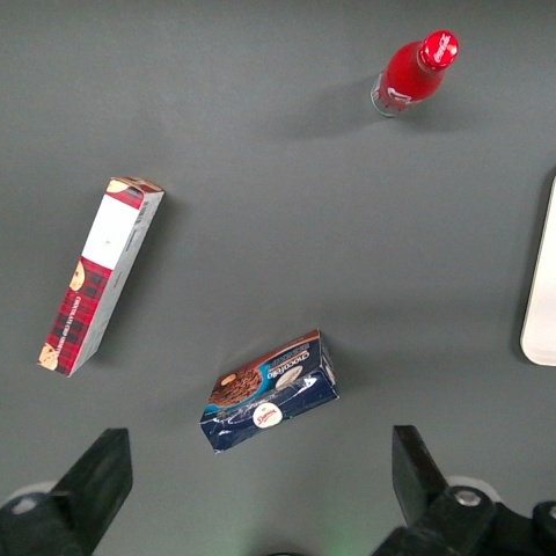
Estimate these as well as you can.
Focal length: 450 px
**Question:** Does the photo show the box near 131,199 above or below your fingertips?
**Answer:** Above.

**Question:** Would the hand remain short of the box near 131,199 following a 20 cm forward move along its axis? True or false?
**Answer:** True.

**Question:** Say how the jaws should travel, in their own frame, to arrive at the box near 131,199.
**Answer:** Left by 15.5 cm; up by 8.8 cm; forward by 33.2 cm.

